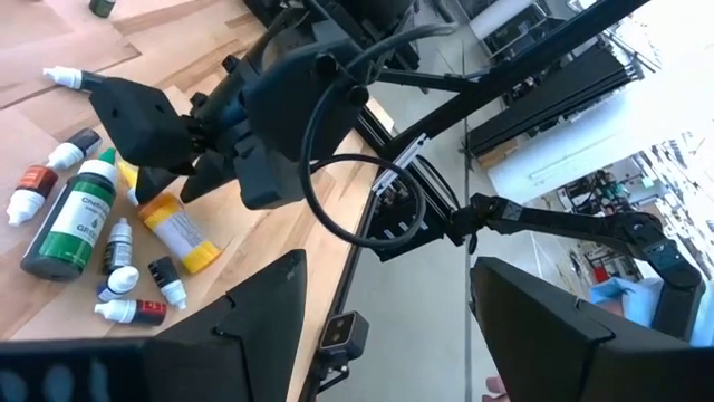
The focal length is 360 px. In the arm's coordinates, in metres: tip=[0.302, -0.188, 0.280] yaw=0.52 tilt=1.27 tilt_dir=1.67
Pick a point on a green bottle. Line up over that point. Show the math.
Green bottle: pixel (58, 255)
Where the gripper would land: (49, 400)
Gap right in the image ~ -0.044 m (as if seen from straight overhead; perspective puts the point's pixel right of the landing spot)
Gap up in the image ~ 0.077 m
Image right, in the arm's axes = (cos(yaw), sin(yaw)) = (cos(0.52), sin(0.52)) = (0.868, 0.497)
Image up, in the arm's axes = (-sin(yaw), cos(yaw)) = (-0.497, 0.868)
Move = gap right * image right + gap up * image up = -0.044 * (0.868, 0.497) + 0.077 * (-0.497, 0.868) = (-0.076, 0.045) m
Goal = tip + move = (0.302, -0.188) + (-0.076, 0.045) = (0.226, -0.143) m
Distance to move = sqrt((-0.076)**2 + 0.045**2) = 0.088 m
Lined up before the move (within 0.02 m)? 0.088 >= 0.02, so no
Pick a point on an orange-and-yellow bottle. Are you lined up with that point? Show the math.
Orange-and-yellow bottle: pixel (162, 212)
Where the gripper would land: (49, 400)
Gap right in the image ~ 0.003 m
Gap up in the image ~ 0.142 m
Image right, in the arm's axes = (cos(yaw), sin(yaw)) = (cos(0.52), sin(0.52)) = (0.868, 0.497)
Image up, in the arm's axes = (-sin(yaw), cos(yaw)) = (-0.497, 0.868)
Move = gap right * image right + gap up * image up = 0.003 * (0.868, 0.497) + 0.142 * (-0.497, 0.868) = (-0.068, 0.125) m
Goal = tip + move = (0.302, -0.188) + (-0.068, 0.125) = (0.234, -0.063) m
Distance to move = sqrt((-0.068)**2 + 0.125**2) = 0.142 m
Lined up (within 0.02 m)? 0.142 >= 0.02, so no
